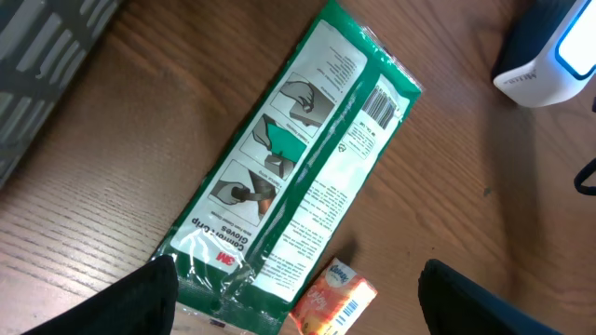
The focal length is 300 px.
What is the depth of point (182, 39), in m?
0.25
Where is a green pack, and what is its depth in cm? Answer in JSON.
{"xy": [249, 235], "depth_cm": 26.6}
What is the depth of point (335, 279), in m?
0.29
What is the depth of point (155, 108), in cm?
24.2
